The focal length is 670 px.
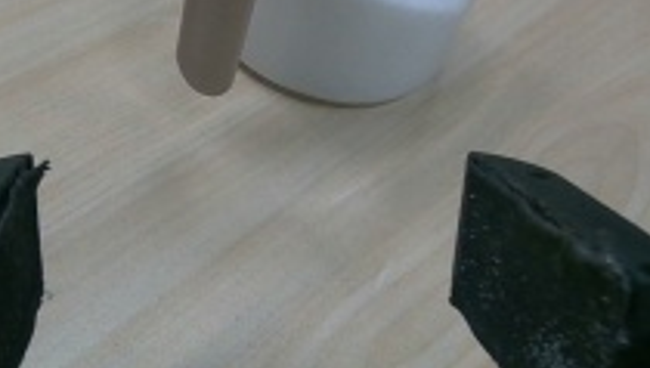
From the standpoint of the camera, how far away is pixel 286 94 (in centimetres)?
20.5

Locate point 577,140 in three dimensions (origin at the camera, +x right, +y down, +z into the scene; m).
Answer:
(0.075, -0.014, 0.223)

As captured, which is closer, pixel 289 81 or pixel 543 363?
pixel 543 363

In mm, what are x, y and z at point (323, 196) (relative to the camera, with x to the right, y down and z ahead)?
(-1, 3, 184)

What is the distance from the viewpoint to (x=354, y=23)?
18.2 centimetres

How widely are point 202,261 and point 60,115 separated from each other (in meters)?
0.06

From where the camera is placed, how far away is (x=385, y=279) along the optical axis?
17.3cm

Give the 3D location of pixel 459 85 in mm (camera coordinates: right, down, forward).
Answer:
(42, -32, 227)

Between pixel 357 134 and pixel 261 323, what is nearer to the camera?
pixel 261 323

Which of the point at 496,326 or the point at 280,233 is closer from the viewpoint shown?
the point at 496,326

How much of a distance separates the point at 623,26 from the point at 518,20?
0.136 feet

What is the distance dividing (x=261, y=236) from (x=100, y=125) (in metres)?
0.06

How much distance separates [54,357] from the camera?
0.14 meters

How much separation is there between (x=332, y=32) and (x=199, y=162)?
1.99 inches

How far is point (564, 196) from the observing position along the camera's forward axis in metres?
0.09

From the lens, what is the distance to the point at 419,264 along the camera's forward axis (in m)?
0.18

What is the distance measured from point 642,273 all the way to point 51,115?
151mm

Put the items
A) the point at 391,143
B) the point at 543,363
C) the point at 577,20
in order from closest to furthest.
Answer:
the point at 543,363 < the point at 391,143 < the point at 577,20

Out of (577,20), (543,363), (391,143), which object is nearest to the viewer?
(543,363)

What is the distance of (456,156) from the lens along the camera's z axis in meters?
0.21

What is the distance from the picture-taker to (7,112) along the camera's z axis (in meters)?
0.17

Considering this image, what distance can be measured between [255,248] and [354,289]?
1.02 inches

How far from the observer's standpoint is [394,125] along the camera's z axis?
0.21 meters
